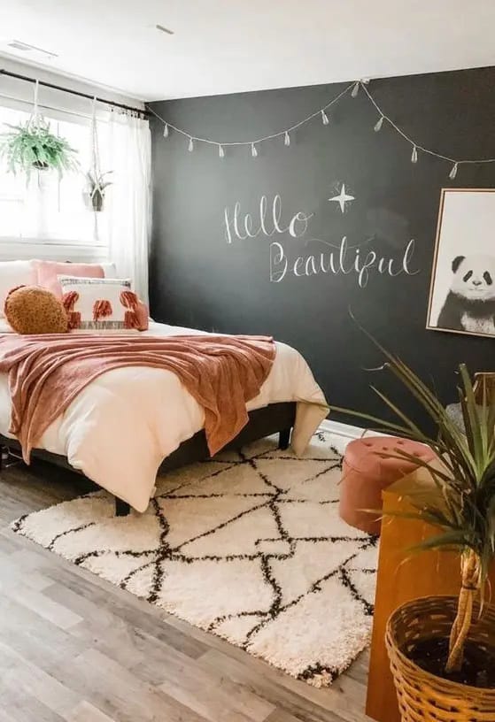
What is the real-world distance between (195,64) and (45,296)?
5.74 feet

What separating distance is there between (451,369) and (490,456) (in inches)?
111

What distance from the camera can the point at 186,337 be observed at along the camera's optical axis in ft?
11.9

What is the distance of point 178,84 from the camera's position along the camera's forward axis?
4.52 m

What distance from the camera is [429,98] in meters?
3.81

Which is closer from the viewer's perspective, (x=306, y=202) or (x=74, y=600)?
(x=74, y=600)

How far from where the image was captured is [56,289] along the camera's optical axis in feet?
13.3

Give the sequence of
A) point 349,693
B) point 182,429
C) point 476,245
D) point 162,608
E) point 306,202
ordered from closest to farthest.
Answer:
point 349,693
point 162,608
point 182,429
point 476,245
point 306,202

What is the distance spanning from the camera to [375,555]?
262cm

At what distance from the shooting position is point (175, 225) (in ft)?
16.9

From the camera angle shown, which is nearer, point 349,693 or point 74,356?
point 349,693

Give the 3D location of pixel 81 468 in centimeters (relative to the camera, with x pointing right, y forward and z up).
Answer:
(-70, 263, -45)

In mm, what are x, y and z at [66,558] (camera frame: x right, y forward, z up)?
(-713, 2473, -781)

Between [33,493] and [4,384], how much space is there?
553 mm

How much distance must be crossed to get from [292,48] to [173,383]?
205 cm

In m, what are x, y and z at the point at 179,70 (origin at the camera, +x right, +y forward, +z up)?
(-0.45, 4.13, 1.92)

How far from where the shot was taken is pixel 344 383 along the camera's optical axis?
439 centimetres

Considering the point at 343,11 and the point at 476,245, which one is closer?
the point at 343,11

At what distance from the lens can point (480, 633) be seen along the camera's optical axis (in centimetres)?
143

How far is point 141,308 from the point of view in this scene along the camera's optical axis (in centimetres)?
407

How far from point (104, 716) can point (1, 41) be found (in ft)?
12.1

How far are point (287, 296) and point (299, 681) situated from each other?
3.08 meters

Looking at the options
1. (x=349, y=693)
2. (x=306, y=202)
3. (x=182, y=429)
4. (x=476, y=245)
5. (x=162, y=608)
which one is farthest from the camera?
(x=306, y=202)
